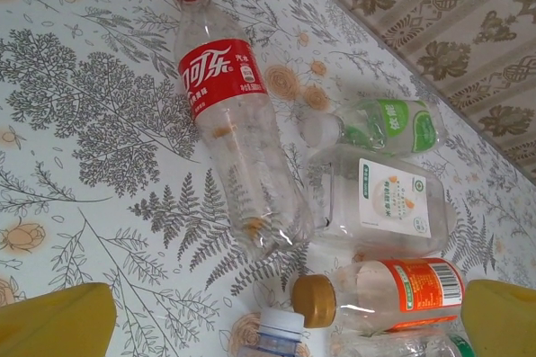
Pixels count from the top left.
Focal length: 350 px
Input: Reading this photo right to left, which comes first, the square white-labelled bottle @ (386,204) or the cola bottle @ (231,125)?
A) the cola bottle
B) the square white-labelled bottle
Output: B
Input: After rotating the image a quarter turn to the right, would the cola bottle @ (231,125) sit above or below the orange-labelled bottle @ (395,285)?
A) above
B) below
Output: A
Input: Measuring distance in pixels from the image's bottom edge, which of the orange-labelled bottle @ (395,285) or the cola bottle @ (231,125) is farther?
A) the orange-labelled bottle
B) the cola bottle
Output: B
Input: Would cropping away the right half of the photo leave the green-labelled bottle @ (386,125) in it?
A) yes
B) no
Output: B
